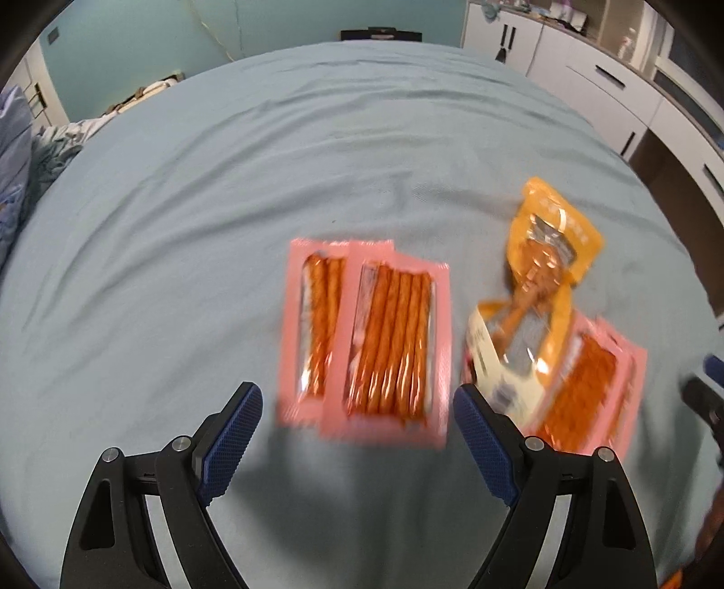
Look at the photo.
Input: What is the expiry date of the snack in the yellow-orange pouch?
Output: The expiry date cannot be determined from this photo.
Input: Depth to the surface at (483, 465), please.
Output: 7.8 centimetres
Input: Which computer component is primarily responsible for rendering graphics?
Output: The graphics processing unit (GPU).
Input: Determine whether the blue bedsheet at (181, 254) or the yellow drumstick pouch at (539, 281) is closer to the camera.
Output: the yellow drumstick pouch
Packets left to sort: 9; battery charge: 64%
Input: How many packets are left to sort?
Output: 9 packets.
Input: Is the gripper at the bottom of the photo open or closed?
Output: Open.
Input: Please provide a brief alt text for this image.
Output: Gripper above packaged snacks on a bed.
